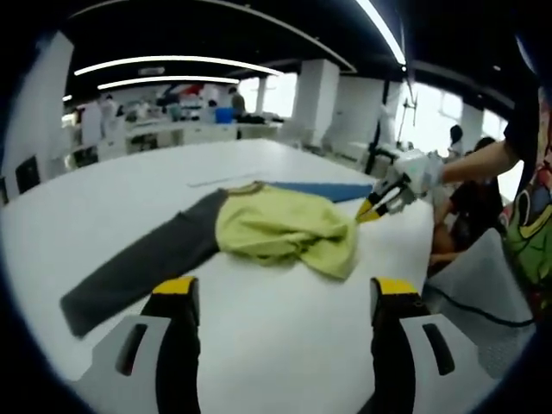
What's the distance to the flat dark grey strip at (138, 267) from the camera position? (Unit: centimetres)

20 centimetres or so.

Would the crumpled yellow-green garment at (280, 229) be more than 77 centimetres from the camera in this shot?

no

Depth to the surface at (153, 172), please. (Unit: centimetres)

Depth: 53 centimetres.

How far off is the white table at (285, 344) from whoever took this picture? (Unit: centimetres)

The camera is 16 centimetres from the white table at (285, 344).

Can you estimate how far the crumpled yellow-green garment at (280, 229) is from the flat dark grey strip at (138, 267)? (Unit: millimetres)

About 255 millimetres.

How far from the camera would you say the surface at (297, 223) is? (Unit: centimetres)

The depth is 35 centimetres.

